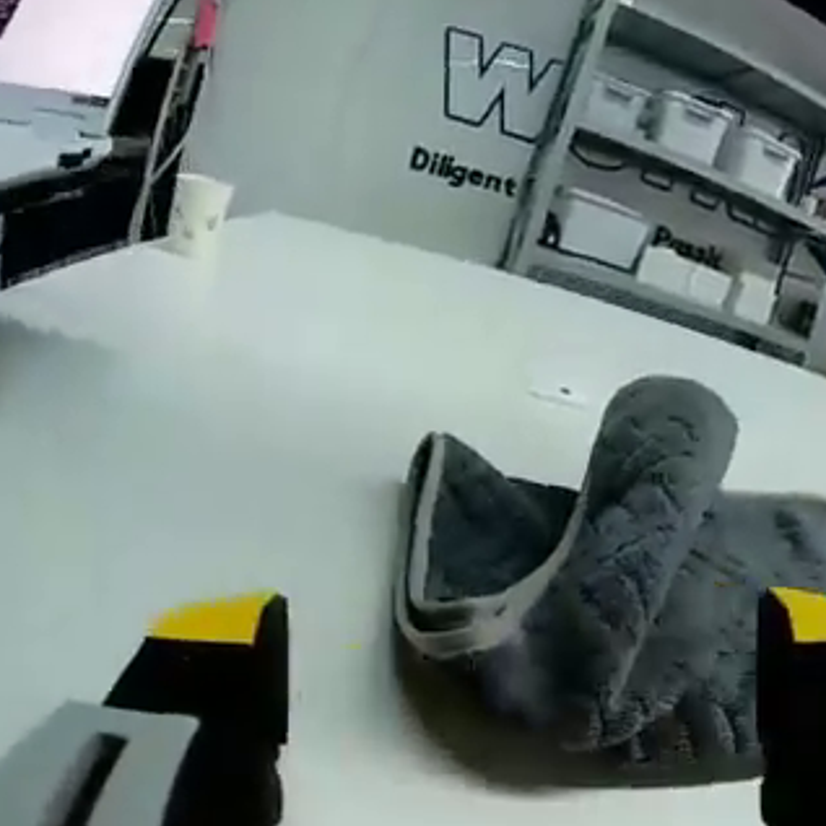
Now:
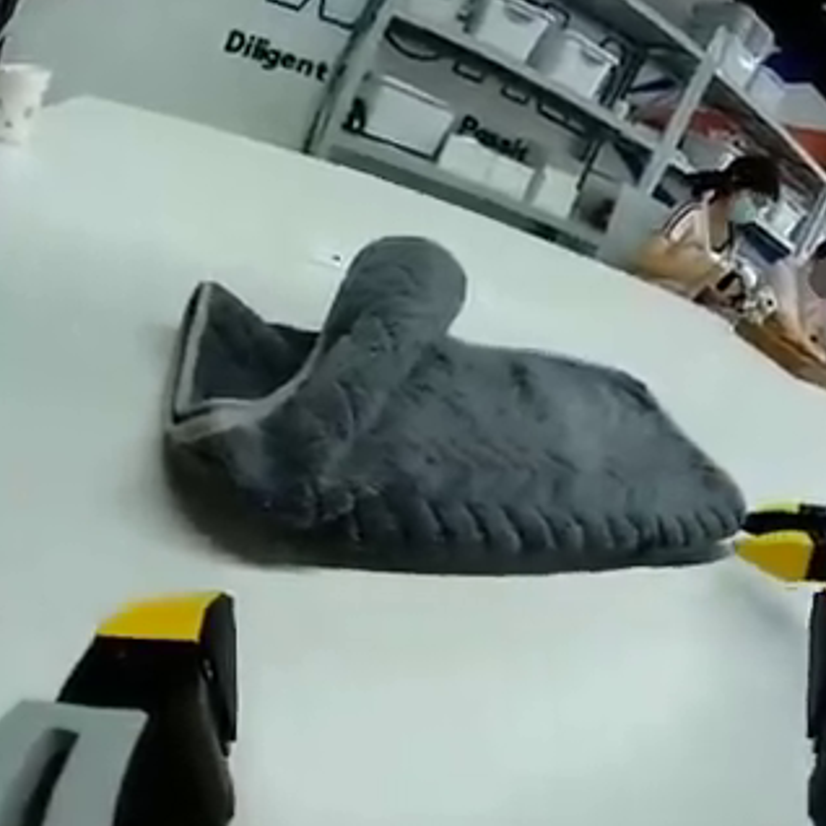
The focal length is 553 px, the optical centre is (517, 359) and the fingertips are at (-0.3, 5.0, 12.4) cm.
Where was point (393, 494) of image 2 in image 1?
[685, 705]
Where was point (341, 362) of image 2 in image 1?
[622, 543]
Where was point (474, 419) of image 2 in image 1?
[754, 590]
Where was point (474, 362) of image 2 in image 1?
[740, 516]
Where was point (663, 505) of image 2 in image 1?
out of view
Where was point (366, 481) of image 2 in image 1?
[658, 695]
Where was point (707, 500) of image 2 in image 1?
out of view
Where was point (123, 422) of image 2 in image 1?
[335, 598]
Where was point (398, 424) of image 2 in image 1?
[683, 610]
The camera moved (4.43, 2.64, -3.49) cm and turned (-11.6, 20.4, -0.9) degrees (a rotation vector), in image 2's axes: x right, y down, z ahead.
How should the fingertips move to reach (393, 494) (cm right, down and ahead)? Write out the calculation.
In image 1: (685, 705)
Lens distortion: too large to triangulate
Depth: about 21.1 cm
Right of the camera: about -4.9 cm
Down from the camera: about 5.4 cm
From the fingertips = (right, down, depth) - fingertips = (-4.9, 5.4, 21.1) - (-0.3, 5.0, 12.4) = (-4.6, 0.4, 8.7) cm
Between the fingers? no
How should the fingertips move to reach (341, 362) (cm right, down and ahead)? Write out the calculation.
In image 1: (622, 543)
Lens distortion: too large to triangulate
Depth: about 23.7 cm
Right of the camera: about -7.8 cm
Down from the camera: about 0.1 cm
From the fingertips = (right, down, depth) - fingertips = (-7.8, 0.1, 23.7) - (-0.3, 5.0, 12.4) = (-7.5, -4.9, 11.3) cm
Between the fingers? no
